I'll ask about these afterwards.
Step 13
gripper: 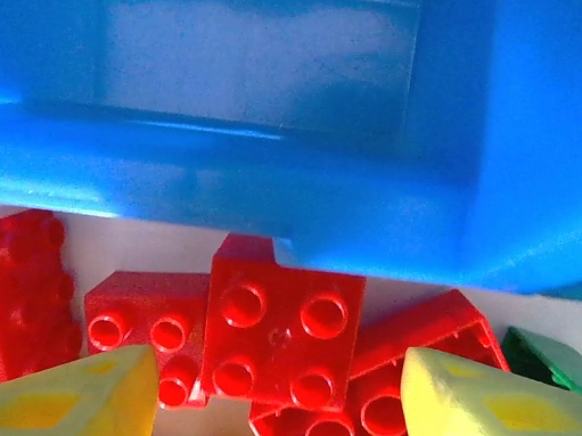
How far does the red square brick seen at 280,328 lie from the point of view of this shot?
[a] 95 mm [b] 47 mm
[a] 95 mm
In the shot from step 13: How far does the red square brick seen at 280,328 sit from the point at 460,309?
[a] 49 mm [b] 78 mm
[a] 49 mm
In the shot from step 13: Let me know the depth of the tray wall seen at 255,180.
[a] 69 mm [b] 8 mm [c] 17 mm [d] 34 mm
[a] 69 mm
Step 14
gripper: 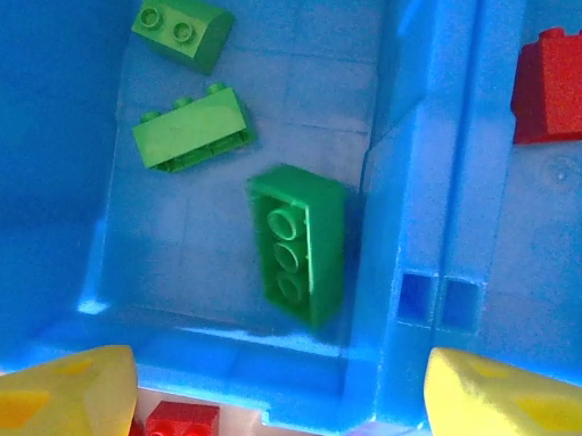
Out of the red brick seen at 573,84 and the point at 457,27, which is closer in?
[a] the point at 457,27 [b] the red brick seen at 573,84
[a] the point at 457,27
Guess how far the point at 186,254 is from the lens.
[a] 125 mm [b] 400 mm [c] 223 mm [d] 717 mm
[c] 223 mm
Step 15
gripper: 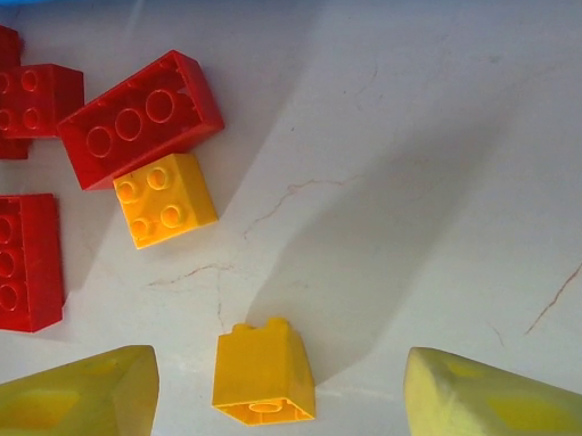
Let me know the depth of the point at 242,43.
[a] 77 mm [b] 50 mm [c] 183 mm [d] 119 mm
[c] 183 mm
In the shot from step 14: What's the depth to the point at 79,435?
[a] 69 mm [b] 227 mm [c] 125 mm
[a] 69 mm
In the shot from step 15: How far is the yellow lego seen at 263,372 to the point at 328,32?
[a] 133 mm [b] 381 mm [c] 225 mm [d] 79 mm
[a] 133 mm
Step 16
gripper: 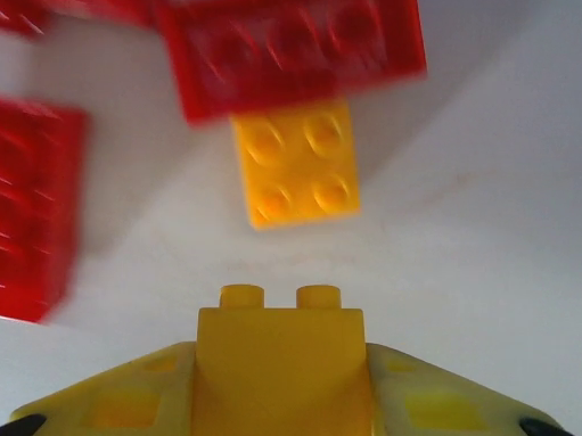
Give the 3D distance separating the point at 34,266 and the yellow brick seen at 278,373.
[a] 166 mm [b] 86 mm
[b] 86 mm
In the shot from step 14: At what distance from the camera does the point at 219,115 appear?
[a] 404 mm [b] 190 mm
[b] 190 mm
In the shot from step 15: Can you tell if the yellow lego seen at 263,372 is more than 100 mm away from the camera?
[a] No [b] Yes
[b] Yes
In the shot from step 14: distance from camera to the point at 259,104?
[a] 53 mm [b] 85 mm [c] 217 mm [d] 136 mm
[c] 217 mm
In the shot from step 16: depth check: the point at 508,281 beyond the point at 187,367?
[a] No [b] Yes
[b] Yes
